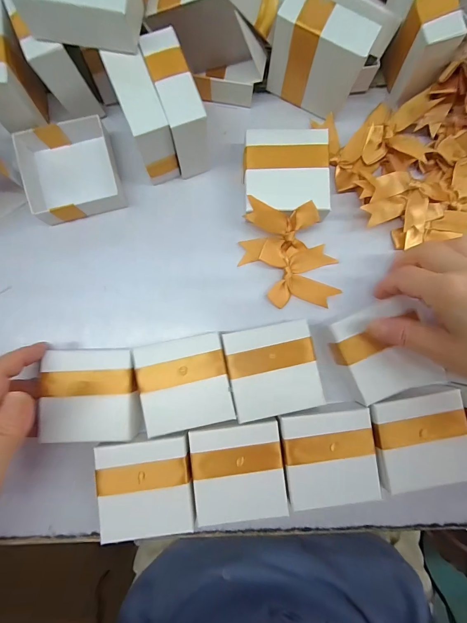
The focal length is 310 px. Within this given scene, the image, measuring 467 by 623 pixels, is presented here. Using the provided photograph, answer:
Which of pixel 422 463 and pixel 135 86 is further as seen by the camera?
pixel 422 463

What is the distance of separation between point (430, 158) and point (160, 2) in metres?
0.247

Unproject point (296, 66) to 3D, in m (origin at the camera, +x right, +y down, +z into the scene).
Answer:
(0.050, -0.194, 0.249)

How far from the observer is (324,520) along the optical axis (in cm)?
26.3

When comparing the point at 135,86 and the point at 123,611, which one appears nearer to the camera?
the point at 135,86

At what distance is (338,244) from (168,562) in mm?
366

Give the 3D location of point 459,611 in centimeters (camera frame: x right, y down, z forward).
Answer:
(75.3, 99.9, 104.7)

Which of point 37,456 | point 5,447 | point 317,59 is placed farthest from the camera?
point 37,456

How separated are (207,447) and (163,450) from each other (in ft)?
0.108

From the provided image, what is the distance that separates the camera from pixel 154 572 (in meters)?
0.333

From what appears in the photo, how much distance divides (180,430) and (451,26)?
34.8 centimetres

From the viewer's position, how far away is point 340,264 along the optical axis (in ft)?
0.932

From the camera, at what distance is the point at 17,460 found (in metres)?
0.261

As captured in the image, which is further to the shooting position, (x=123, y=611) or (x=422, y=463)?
(x=123, y=611)

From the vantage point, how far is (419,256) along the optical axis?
23.4 cm

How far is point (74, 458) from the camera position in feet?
0.866

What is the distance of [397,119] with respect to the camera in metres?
0.277

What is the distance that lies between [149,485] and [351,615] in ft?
0.667

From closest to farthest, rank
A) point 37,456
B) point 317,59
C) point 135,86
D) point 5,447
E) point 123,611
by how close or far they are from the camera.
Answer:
point 5,447 < point 135,86 < point 317,59 < point 37,456 < point 123,611

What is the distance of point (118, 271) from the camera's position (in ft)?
0.935

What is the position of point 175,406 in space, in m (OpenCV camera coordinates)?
(-0.045, 0.073, 0.243)

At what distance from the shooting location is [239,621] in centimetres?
24.1

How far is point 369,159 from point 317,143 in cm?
5.3
